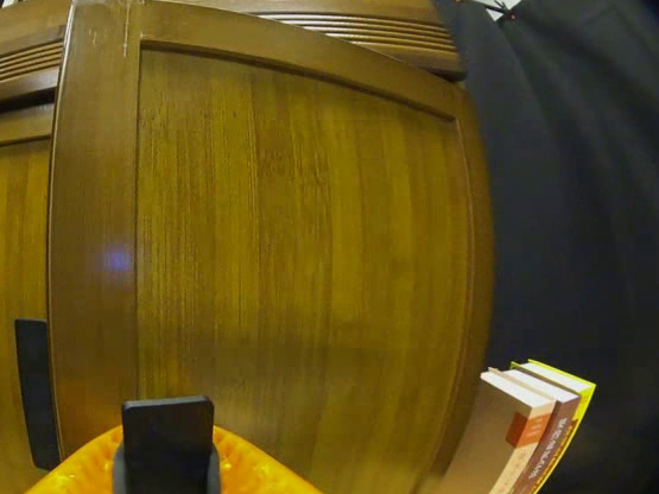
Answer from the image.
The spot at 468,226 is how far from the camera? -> Its depth is about 27.8 cm.
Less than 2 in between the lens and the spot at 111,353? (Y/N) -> N.
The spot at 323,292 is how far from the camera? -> Around 20.8 cm.
